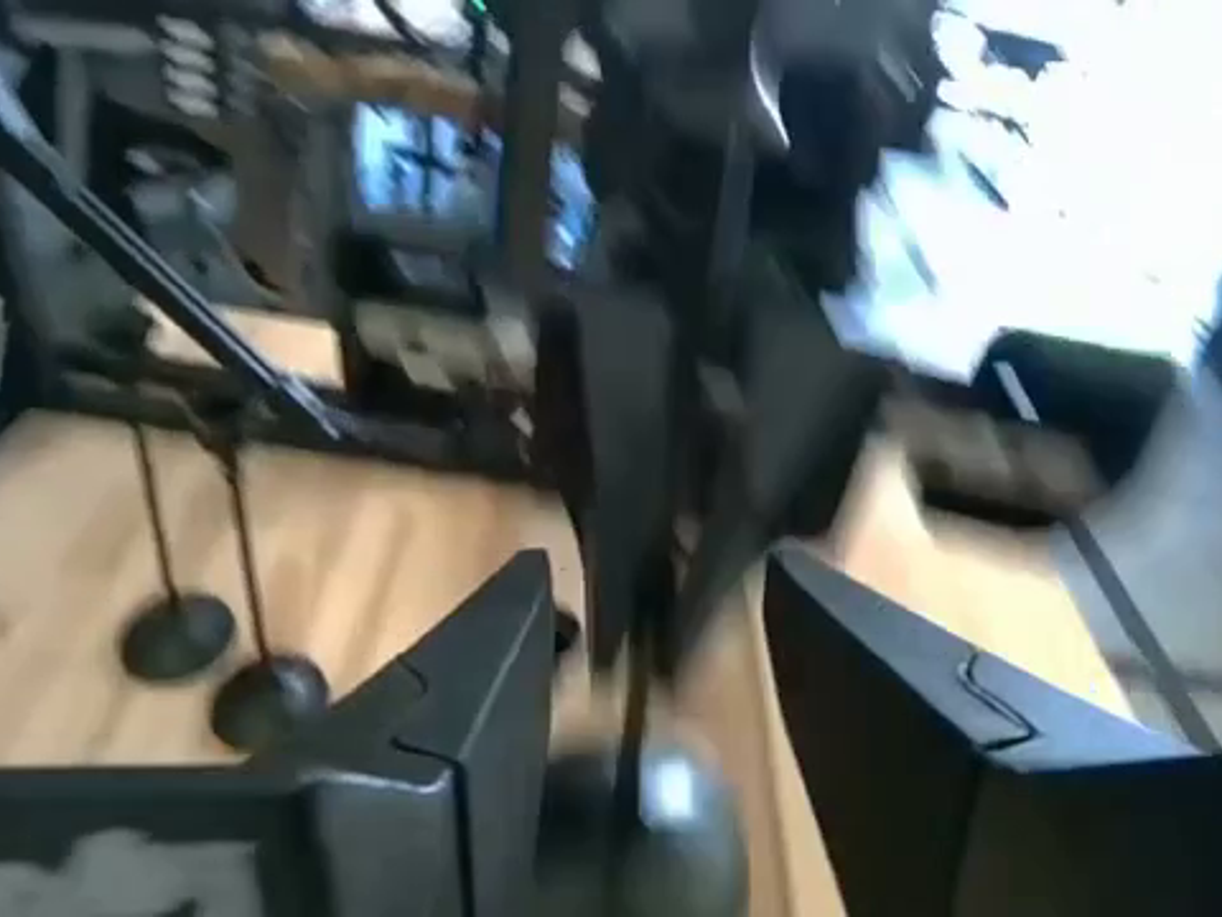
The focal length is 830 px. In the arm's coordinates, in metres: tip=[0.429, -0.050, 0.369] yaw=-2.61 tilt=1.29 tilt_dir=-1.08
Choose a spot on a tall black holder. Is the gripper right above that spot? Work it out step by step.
Tall black holder: at (276, 691)
Spot straight below the gripper: below the picture
Error right in the picture ~ -0.153 m
Error up in the picture ~ 0.226 m
Picture right, in the arm's axes = (cos(yaw), sin(yaw)) = (cos(-2.61), sin(-2.61)) = (-0.862, -0.507)
Picture up, in the arm's axes = (-sin(yaw), cos(yaw)) = (0.507, -0.862)
Move = error right * picture right + error up * picture up = -0.153 * (-0.862, -0.507) + 0.226 * (0.507, -0.862) = (0.246, -0.117) m
Goal = tip + move = (0.429, -0.050) + (0.246, -0.117) = (0.675, -0.167) m
Length of the move = sqrt(0.246**2 + (-0.117)**2) = 0.272 m
Lined up (within 0.02 m)? 0.272 >= 0.02, so no
